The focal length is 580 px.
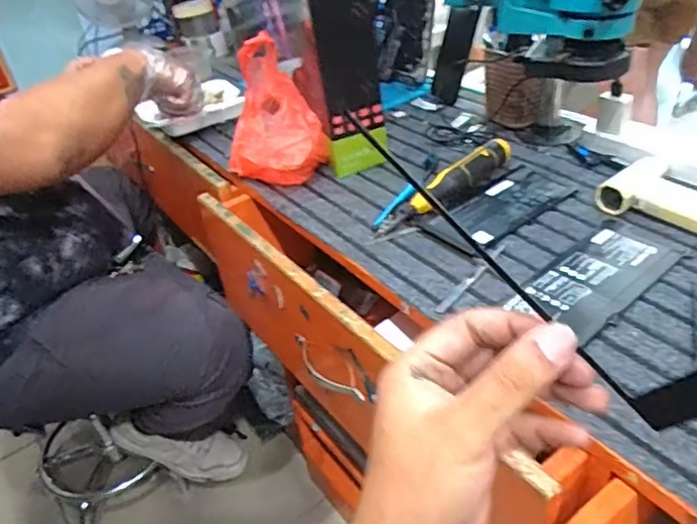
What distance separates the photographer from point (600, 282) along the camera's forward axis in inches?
22.55

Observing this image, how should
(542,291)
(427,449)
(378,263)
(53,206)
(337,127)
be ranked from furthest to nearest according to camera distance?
(53,206)
(337,127)
(378,263)
(542,291)
(427,449)

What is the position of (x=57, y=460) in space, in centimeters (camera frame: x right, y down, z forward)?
(-67.3, 45.8, 135.2)

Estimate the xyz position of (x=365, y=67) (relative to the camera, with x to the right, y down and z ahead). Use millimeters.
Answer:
(21, -249, 747)

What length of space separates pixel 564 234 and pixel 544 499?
32.4 centimetres

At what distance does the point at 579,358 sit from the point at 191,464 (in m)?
1.145

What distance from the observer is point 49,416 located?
1.006 metres

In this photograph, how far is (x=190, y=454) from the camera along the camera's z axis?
4.039 feet

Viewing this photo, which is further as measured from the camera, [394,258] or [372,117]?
[372,117]

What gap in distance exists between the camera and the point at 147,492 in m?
1.310

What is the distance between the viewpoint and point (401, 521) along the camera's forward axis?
245 mm

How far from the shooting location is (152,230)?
4.691ft

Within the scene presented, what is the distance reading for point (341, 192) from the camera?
2.576 feet

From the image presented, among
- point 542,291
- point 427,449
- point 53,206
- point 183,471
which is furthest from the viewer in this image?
point 183,471

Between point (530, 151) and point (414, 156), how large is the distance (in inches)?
6.41

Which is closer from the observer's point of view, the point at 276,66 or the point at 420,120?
the point at 276,66

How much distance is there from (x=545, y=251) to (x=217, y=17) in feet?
3.436

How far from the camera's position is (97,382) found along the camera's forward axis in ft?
3.249

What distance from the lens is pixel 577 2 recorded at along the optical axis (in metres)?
0.645

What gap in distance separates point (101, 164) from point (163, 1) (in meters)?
0.495

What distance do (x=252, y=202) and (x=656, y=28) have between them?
4.235 ft

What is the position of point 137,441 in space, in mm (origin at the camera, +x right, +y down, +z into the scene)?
(-443, 378, 1227)

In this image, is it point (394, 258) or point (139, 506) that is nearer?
point (394, 258)
